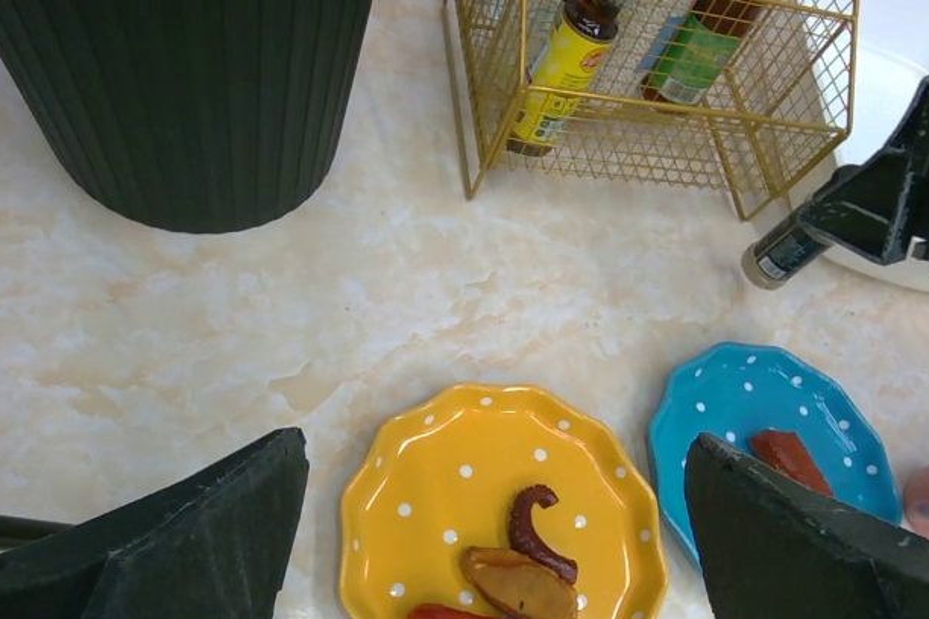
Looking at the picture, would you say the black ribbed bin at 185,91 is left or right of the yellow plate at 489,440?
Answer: Left
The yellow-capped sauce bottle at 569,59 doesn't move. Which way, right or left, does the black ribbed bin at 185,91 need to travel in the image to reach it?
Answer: Right
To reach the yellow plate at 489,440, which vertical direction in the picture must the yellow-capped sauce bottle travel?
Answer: Down
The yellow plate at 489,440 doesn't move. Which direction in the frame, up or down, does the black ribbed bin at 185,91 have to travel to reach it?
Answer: Down
